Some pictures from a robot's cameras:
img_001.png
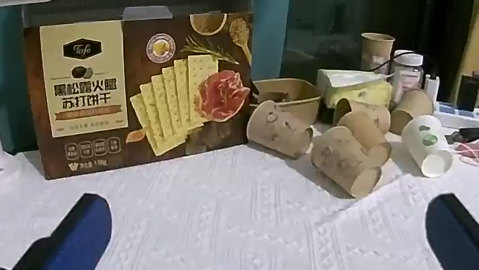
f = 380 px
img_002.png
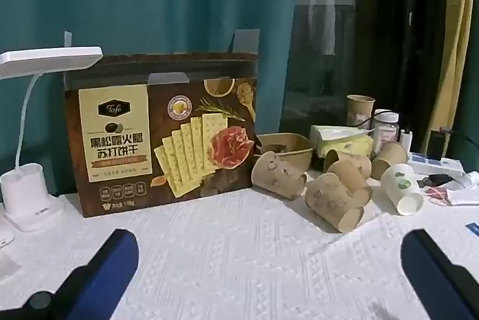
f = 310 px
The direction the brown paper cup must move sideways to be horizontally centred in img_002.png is left.
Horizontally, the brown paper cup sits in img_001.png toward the right.
